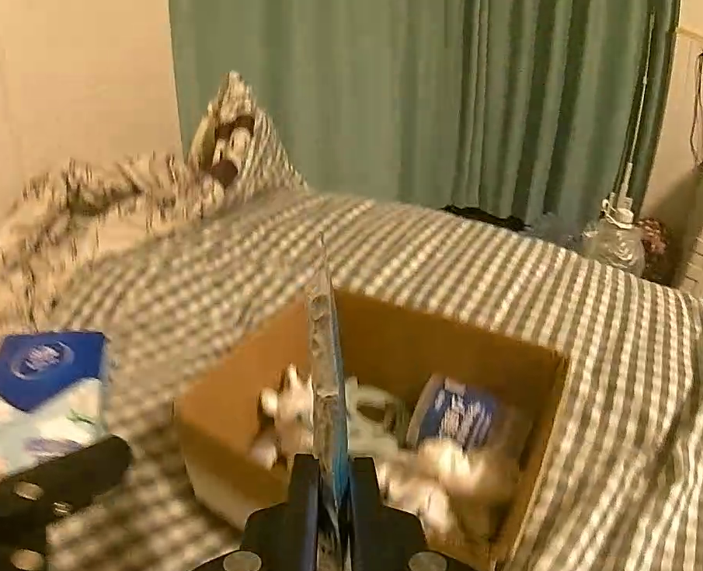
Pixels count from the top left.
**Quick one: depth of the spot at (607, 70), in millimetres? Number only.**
1765

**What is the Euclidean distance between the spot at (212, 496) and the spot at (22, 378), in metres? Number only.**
0.187

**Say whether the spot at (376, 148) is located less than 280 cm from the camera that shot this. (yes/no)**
yes

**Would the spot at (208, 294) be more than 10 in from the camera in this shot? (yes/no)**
yes

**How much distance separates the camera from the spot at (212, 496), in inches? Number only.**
11.7

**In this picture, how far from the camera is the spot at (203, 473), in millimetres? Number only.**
291

